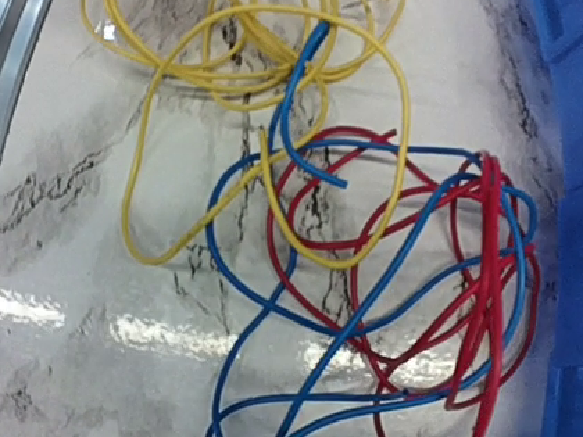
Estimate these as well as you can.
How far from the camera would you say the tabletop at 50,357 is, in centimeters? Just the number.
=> 13
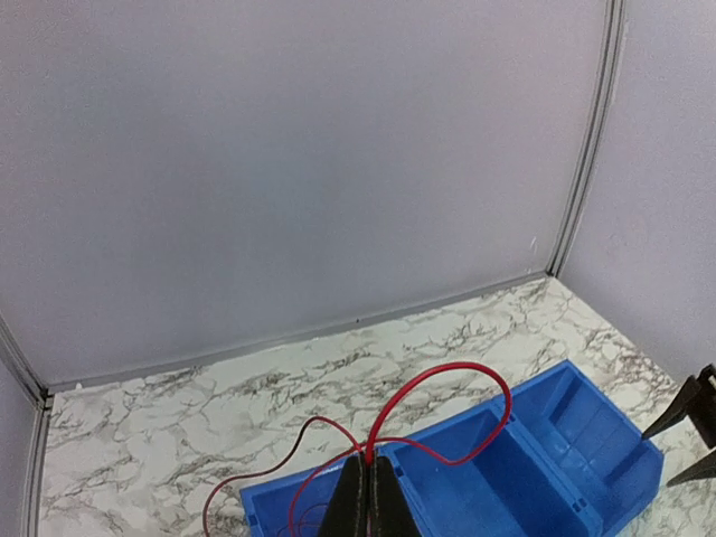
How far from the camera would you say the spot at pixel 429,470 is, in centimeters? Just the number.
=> 44
